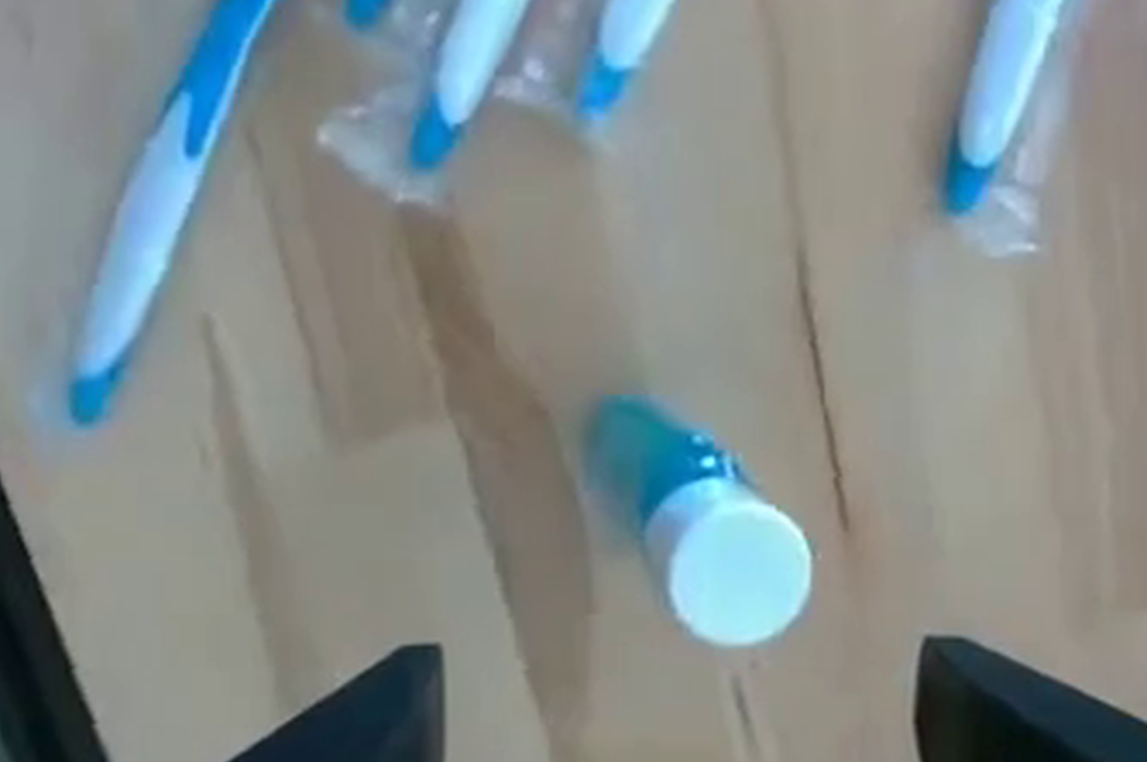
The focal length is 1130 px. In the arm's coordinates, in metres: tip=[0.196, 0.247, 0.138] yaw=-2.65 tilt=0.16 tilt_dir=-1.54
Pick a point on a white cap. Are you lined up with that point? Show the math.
White cap: at (702, 537)
Where the gripper would land: (598, 458)
Gap right in the image ≈ 0.010 m
Gap up in the image ≈ 0.000 m
Image right, in the arm's axes = (cos(yaw), sin(yaw)) = (cos(-2.65), sin(-2.65)) = (-0.882, -0.472)
Image up, in the arm's axes = (-sin(yaw), cos(yaw)) = (0.472, -0.882)
Move = gap right · image right + gap up · image up = 0.010 · (-0.882, -0.472) + 0.000 · (0.472, -0.882) = (-0.009, -0.005) m
Target = tip + move = (0.196, 0.247) + (-0.009, -0.005) = (0.187, 0.242) m
Distance to move = √((-0.009)² + (-0.005)²) = 0.010 m
Lined up (within 0.02 m)? 0.010 < 0.02, so yes
